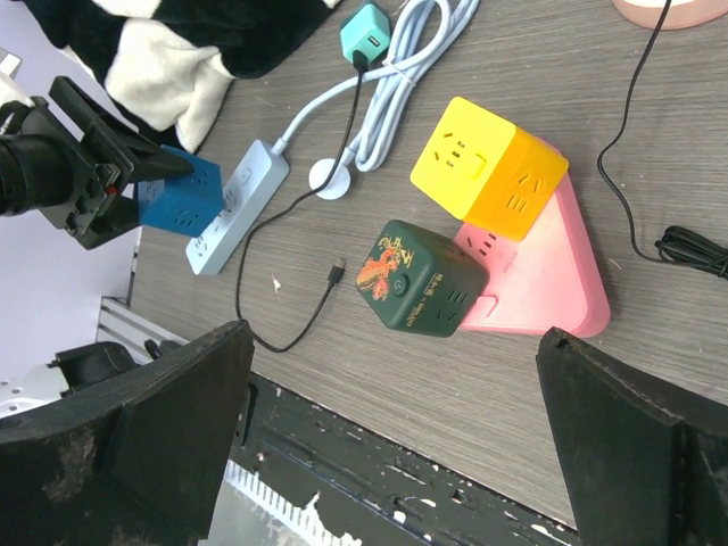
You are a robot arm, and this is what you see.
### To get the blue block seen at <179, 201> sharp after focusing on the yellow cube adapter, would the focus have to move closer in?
no

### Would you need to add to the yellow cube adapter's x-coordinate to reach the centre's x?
no

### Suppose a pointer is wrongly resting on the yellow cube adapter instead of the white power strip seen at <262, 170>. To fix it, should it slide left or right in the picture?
left

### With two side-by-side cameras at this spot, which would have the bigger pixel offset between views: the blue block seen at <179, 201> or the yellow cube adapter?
the yellow cube adapter

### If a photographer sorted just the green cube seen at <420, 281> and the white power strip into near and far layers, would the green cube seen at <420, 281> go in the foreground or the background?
the foreground

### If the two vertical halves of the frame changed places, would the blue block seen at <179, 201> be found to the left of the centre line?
no

